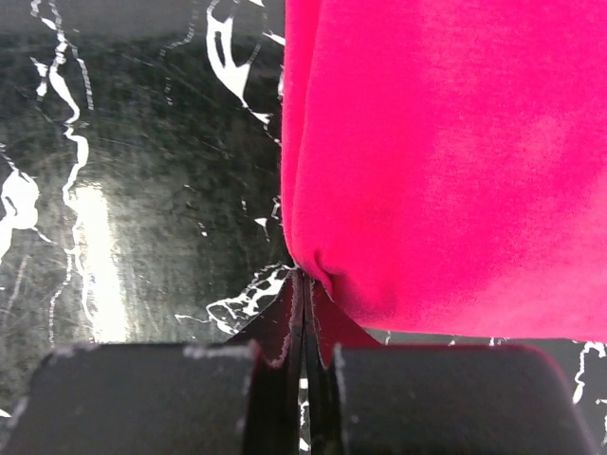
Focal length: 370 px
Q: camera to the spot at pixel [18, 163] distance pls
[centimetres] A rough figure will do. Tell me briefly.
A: The spot at pixel [18, 163] lies at roughly 13 cm from the camera.
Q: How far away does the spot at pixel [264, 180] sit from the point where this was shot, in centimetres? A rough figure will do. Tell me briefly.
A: From the lens, the spot at pixel [264, 180] is about 14 cm away.
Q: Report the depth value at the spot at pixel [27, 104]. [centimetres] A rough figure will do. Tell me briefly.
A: The depth of the spot at pixel [27, 104] is 12 cm.
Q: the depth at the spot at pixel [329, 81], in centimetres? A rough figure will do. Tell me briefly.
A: The distance from the camera to the spot at pixel [329, 81] is 12 cm.
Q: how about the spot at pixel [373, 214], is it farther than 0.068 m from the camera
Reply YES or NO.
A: YES
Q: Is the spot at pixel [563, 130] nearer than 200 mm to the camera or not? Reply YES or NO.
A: YES
